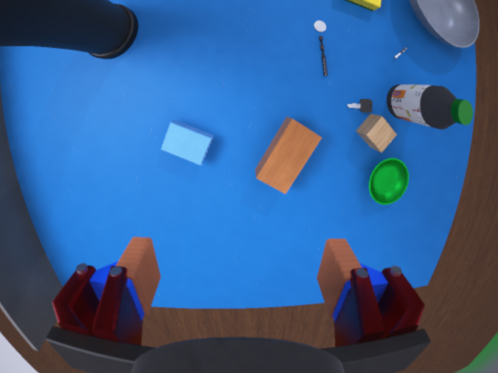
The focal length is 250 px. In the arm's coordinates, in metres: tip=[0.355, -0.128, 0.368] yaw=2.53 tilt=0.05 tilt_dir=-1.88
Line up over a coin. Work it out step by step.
Coin: at (320, 26)
Where the gripper would land: (242, 142)
Gap right in the picture ≈ 0.109 m
Gap up in the picture ≈ 0.184 m
Picture right, in the arm's axes = (cos(yaw), sin(yaw)) = (cos(2.53), sin(2.53)) = (-0.819, 0.574)
Picture up, in the arm's axes = (-sin(yaw), cos(yaw)) = (-0.574, -0.819)
Move = gap right · picture right + gap up · picture up = 0.109 · (-0.819, 0.574) + 0.184 · (-0.574, -0.819) = (-0.195, -0.088) m
Goal = tip + move = (0.355, -0.128) + (-0.195, -0.088) = (0.160, -0.216) m
Length of the move = √((-0.195)² + (-0.088)²) = 0.214 m
Lined up to begin with (within 0.02 m)? 0.214 ≥ 0.02, so no
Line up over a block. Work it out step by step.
Block: at (287, 155)
Where the gripper would land: (242, 142)
Gap right in the picture ≈ 0.060 m
Gap up in the picture ≈ -0.008 m
Picture right, in the arm's axes = (cos(yaw), sin(yaw)) = (cos(2.53), sin(2.53)) = (-0.819, 0.574)
Picture up, in the arm's axes = (-sin(yaw), cos(yaw)) = (-0.574, -0.819)
Move = gap right · picture right + gap up · picture up = 0.060 · (-0.819, 0.574) + (-0.008) · (-0.574, -0.819) = (-0.045, 0.041) m
Goal = tip + move = (0.355, -0.128) + (-0.045, 0.041) = (0.310, -0.087) m
Length of the move = √((-0.045)² + 0.041²) = 0.061 m
Lined up to begin with (within 0.02 m)? 0.061 ≥ 0.02, so no
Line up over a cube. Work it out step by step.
Cube: at (376, 132)
Where the gripper would land: (242, 142)
Gap right in the picture ≈ 0.191 m
Gap up in the picture ≈ 0.035 m
Picture right, in the arm's axes = (cos(yaw), sin(yaw)) = (cos(2.53), sin(2.53)) = (-0.819, 0.574)
Picture up, in the arm's axes = (-sin(yaw), cos(yaw)) = (-0.574, -0.819)
Move = gap right · picture right + gap up · picture up = 0.191 · (-0.819, 0.574) + 0.035 · (-0.574, -0.819) = (-0.177, 0.081) m
Goal = tip + move = (0.355, -0.128) + (-0.177, 0.081) = (0.178, -0.047) m
Length of the move = √((-0.177)² + 0.081²) = 0.195 m
Lined up to begin with (within 0.02 m)? 0.195 ≥ 0.02, so no
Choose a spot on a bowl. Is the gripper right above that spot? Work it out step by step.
Bowl: at (388, 181)
Where the gripper would land: (242, 142)
Gap right in the picture ≈ 0.252 m
Gap up in the picture ≈ -0.048 m
Picture right, in the arm's axes = (cos(yaw), sin(yaw)) = (cos(2.53), sin(2.53)) = (-0.819, 0.574)
Picture up, in the arm's axes = (-sin(yaw), cos(yaw)) = (-0.574, -0.819)
Move = gap right · picture right + gap up · picture up = 0.252 · (-0.819, 0.574) + (-0.048) · (-0.574, -0.819) = (-0.179, 0.184) m
Goal = tip + move = (0.355, -0.128) + (-0.179, 0.184) = (0.176, 0.056) m
Length of the move = √((-0.179)² + 0.184²) = 0.257 m
Lined up (within 0.02 m)? 0.257 ≥ 0.02, so no
